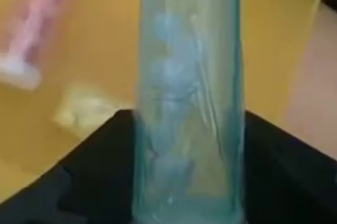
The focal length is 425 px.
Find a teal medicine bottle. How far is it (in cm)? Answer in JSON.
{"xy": [188, 55], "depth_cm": 8.8}
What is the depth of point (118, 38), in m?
0.218
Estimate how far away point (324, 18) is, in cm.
26.4
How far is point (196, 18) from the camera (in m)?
0.089
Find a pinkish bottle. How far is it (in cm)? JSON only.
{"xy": [28, 21], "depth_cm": 18.7}
